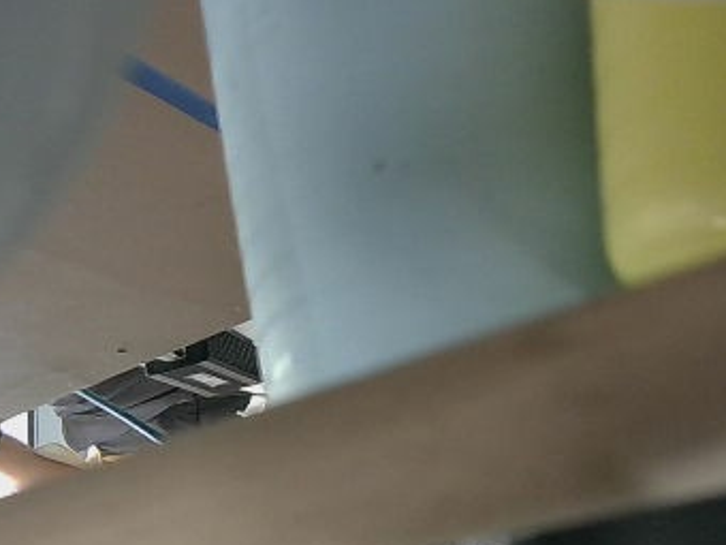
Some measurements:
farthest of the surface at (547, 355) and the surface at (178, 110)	surface at (178, 110)
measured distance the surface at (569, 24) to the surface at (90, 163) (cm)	21.4
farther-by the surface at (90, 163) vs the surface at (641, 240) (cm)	20.8
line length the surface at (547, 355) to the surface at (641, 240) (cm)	4.6
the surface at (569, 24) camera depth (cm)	12.7
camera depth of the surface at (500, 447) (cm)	6.0
